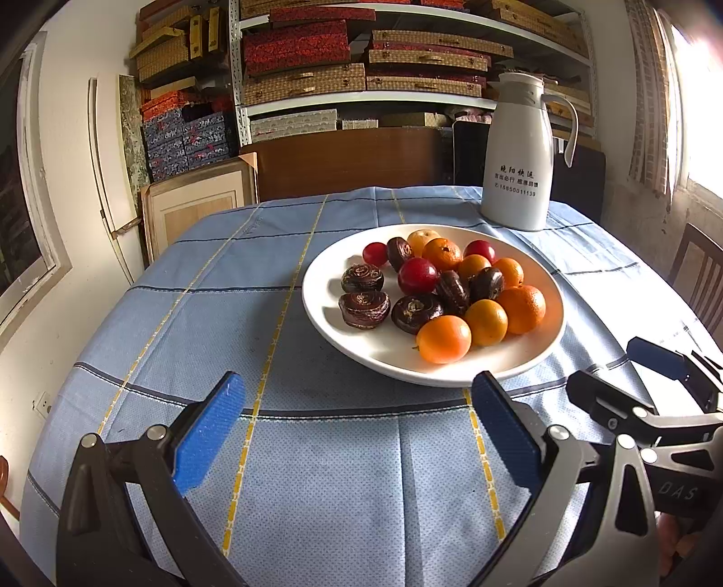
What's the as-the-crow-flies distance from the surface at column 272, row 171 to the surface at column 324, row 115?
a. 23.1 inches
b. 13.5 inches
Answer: b.
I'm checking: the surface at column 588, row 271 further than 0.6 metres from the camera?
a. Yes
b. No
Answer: b.
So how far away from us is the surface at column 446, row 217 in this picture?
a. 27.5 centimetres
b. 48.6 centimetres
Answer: b.
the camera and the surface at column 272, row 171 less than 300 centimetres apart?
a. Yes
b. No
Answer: a.
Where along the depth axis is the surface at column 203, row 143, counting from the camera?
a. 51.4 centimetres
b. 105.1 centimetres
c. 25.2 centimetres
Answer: b.
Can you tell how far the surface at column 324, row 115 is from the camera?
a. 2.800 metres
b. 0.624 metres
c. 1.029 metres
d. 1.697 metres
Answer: c.
